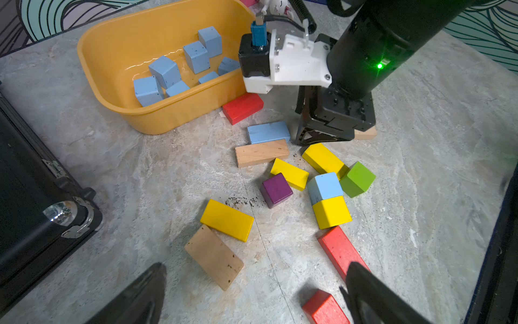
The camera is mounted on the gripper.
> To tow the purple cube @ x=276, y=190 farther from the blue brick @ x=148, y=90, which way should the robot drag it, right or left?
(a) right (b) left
(a)
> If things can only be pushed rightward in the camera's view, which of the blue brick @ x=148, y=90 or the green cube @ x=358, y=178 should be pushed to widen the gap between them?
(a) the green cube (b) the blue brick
(a)
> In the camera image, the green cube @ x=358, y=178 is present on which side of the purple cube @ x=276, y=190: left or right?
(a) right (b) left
(a)
